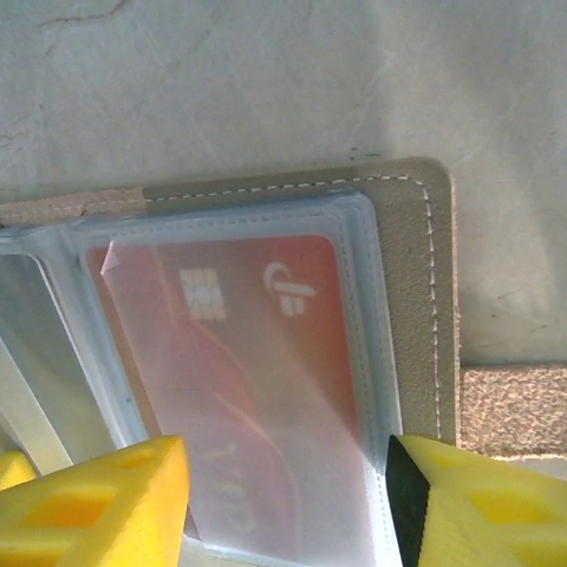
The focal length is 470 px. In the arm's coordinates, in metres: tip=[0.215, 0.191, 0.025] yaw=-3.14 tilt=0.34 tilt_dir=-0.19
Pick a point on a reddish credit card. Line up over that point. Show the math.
Reddish credit card: pixel (251, 354)
Spot straight below the gripper: (300, 432)
Error right in the image ~ -0.011 m
Error up in the image ~ 0.018 m
Image right, in the arm's axes = (cos(yaw), sin(yaw)) = (cos(-3.14), sin(-3.14)) = (-1.000, -0.002)
Image up, in the arm's axes = (-sin(yaw), cos(yaw)) = (0.002, -1.000)
Move = error right * image right + error up * image up = -0.011 * (-1.000, -0.002) + 0.018 * (0.002, -1.000) = (0.011, -0.018) m
Target = tip + move = (0.215, 0.191) + (0.011, -0.018) = (0.226, 0.173) m
Length of the move = sqrt(0.011**2 + (-0.018)**2) = 0.021 m
Already lined up (within 0.02 m)? 0.021 >= 0.02, so no
